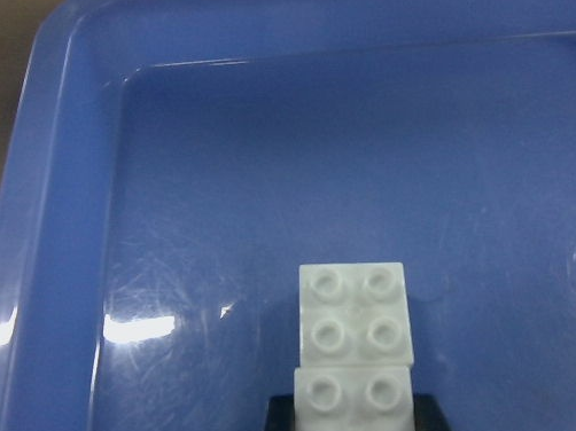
**Question:** is the white block at pixel (355, 323) thinner than 1 cm across
[a] No
[b] Yes
**Answer:** [a] No

